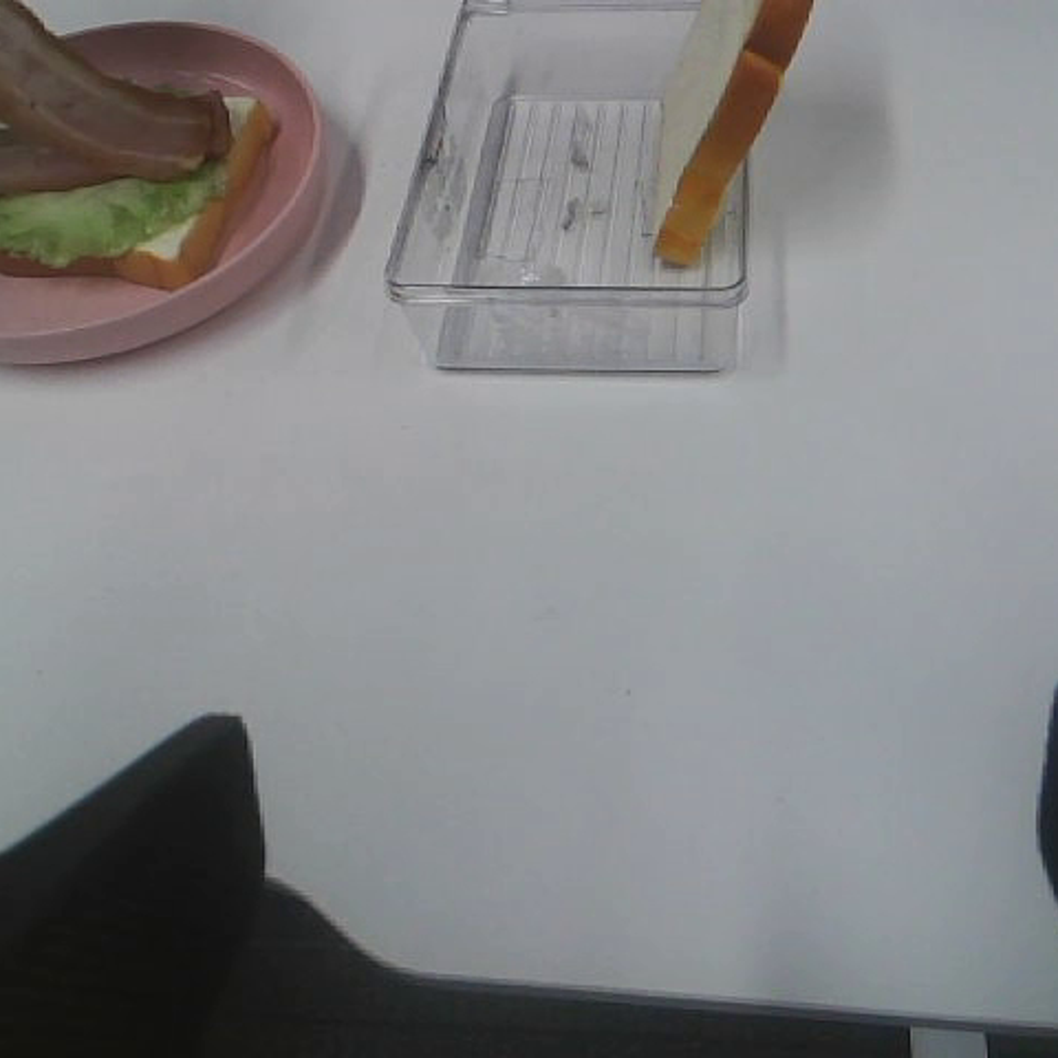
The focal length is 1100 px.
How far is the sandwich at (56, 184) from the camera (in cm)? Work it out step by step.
Real size ≈ 8.9 cm
Edge pixels: (20, 275), (102, 75)
Size in the image = √((102 − 20)² + (275 − 75)²) = 216 px
Depth = focal length × real size / size in the image = 1100 × 8.9 / 216 = 45.3 cm
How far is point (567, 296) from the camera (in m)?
0.386
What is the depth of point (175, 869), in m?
0.100
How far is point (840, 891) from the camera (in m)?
0.310
